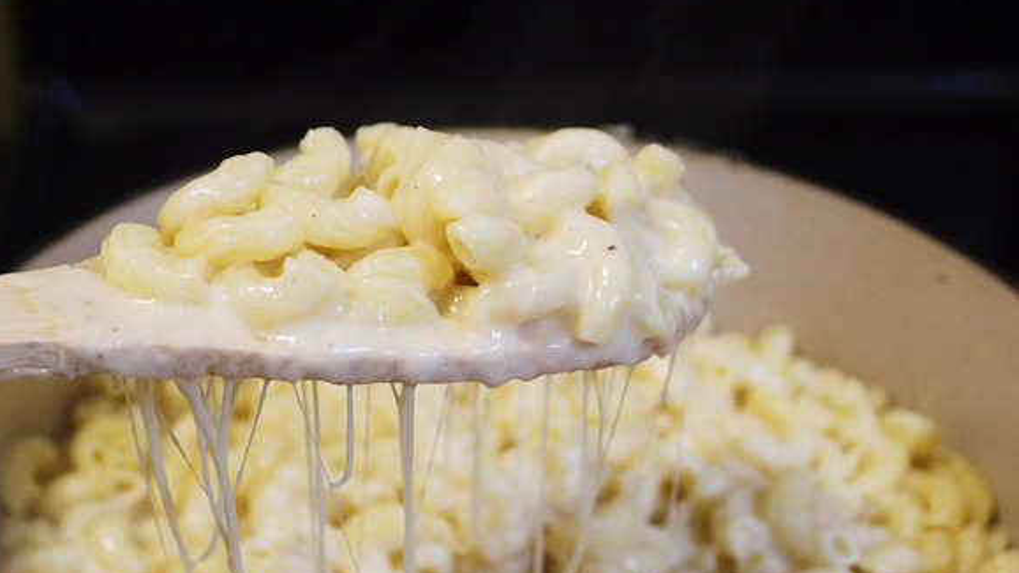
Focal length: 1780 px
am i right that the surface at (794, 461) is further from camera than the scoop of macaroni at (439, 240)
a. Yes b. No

a. Yes

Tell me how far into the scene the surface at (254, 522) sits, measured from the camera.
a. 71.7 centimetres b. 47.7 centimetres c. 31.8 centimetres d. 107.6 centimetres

c. 31.8 centimetres

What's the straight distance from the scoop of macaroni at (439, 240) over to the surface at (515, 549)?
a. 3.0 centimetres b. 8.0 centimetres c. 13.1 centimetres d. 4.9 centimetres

b. 8.0 centimetres

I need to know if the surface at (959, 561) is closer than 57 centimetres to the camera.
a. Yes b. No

a. Yes

